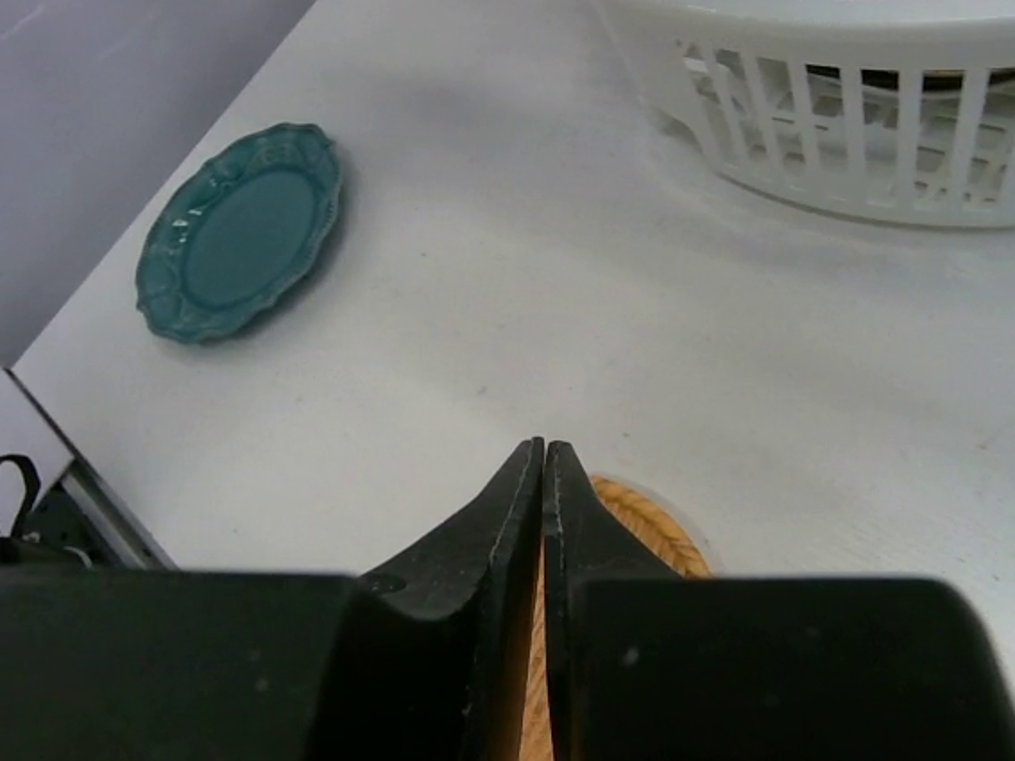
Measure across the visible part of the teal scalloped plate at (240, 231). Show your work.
True size ≈ 20.0 cm
Edges: (147, 321), (332, 145)
Apparent size = √((332 - 147)² + (321 - 145)²) = 255 px
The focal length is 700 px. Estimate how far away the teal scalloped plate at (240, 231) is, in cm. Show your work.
Distance = focal length × true size / apparent size = 700 × 20.0 / 255 = 54.9 cm
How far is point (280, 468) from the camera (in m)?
0.460
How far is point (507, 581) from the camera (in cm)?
8.0
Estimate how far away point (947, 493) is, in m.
0.309
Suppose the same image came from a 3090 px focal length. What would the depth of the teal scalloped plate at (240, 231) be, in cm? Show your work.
Distance = focal length × true size / apparent size = 3090 × 20.0 / 255 = 242.4 cm
